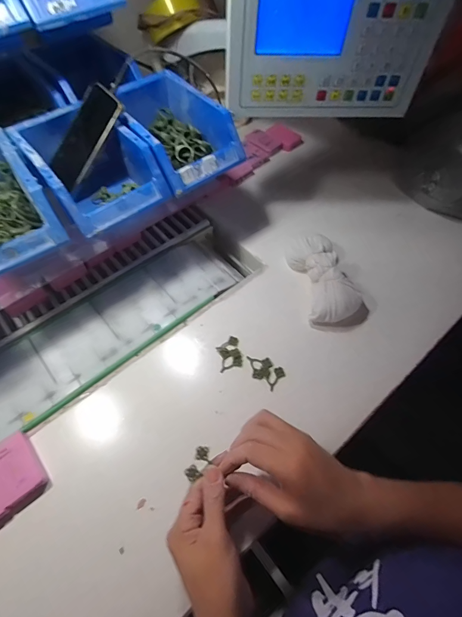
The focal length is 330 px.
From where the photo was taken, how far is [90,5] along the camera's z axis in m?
0.411

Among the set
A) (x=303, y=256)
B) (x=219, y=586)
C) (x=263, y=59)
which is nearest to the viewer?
(x=219, y=586)

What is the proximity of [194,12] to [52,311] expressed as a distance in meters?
0.516

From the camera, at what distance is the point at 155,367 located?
909 mm

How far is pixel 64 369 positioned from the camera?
434 millimetres

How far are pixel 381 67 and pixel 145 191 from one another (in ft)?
1.092

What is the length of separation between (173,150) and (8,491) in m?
0.463

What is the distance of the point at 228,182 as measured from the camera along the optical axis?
2.072 ft

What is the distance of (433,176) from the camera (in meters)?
0.552

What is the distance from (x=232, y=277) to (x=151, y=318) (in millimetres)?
141

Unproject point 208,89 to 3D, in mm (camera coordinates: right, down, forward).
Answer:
(-45, -433, 657)

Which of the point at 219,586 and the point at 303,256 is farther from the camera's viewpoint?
the point at 303,256

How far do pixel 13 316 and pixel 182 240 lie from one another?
0.279 metres

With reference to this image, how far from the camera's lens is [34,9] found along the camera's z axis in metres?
0.379

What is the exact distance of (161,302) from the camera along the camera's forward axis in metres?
0.495

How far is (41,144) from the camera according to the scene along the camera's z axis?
43.3 centimetres

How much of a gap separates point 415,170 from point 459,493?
19.25 inches

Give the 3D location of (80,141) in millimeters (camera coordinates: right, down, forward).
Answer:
(-209, -232, 458)

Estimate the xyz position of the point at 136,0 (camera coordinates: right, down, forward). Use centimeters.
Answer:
(-20.1, -65.0, 69.9)

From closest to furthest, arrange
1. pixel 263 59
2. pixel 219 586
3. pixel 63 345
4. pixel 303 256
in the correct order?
1. pixel 219 586
2. pixel 263 59
3. pixel 63 345
4. pixel 303 256

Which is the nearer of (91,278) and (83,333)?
(83,333)

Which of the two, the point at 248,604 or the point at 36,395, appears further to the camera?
the point at 36,395

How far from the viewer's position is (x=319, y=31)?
0.390m
